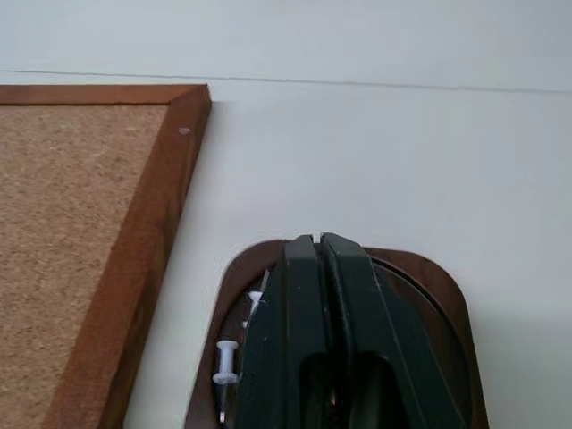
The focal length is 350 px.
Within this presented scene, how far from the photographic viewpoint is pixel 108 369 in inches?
4.50

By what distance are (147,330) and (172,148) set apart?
0.288ft

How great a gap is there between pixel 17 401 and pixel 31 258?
0.181 feet

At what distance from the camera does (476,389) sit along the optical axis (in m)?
0.108

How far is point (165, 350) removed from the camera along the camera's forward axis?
12.8 cm

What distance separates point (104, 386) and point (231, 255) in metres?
0.066

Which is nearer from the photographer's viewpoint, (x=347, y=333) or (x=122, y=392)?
(x=347, y=333)

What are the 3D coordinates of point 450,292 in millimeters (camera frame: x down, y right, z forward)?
(29, 62, 128)

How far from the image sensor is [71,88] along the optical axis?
0.700ft

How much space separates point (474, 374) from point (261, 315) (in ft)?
0.276

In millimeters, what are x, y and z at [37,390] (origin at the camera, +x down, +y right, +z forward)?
(57, -79, 113)

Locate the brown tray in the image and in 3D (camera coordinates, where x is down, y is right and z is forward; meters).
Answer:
(451, 305), at (0.033, 0.061, 0.125)

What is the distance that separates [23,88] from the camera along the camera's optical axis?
215 millimetres

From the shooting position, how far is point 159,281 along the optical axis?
5.61 inches

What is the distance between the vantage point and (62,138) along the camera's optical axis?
0.616ft

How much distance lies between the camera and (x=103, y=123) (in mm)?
194

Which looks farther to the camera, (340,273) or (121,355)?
(121,355)

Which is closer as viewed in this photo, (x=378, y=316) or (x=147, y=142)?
(x=378, y=316)
